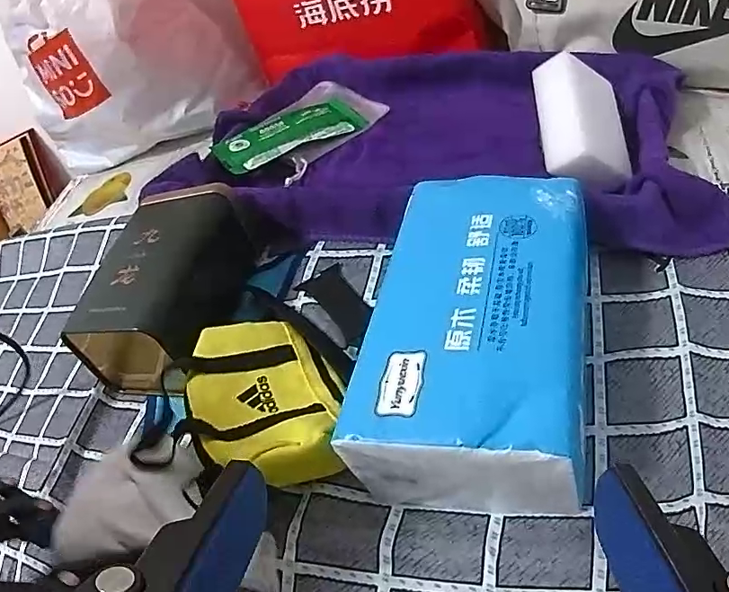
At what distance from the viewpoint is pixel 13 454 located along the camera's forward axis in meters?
0.317

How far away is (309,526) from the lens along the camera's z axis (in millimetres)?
228

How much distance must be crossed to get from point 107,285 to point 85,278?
0.149 meters

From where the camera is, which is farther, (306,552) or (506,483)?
(306,552)

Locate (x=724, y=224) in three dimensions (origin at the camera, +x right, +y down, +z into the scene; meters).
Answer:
(0.202, -0.044, 0.265)

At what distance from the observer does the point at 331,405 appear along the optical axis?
0.818 ft

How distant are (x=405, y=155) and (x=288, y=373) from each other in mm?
211

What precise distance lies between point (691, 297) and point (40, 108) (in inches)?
25.30

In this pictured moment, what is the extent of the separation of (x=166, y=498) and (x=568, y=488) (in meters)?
0.141

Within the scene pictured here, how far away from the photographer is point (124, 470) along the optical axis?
173 mm

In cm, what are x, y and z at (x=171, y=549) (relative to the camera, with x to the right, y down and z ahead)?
(-3.4, 4.2, 8.2)

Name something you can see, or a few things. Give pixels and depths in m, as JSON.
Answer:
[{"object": "dark box", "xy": [168, 280], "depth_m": 0.292}, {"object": "purple towel", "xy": [465, 119], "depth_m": 0.424}, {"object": "blue tissue pack", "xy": [482, 334], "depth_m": 0.205}, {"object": "white sponge block", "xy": [582, 119], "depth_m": 0.288}, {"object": "yellow pouch", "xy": [262, 397], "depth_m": 0.257}, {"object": "green packet", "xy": [289, 132], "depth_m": 0.445}]

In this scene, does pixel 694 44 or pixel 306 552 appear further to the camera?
pixel 694 44

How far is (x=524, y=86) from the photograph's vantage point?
0.432m

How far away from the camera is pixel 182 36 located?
0.497m

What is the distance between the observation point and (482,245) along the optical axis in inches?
9.36

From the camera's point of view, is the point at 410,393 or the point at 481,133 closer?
the point at 410,393

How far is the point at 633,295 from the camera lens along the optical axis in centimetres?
26.5
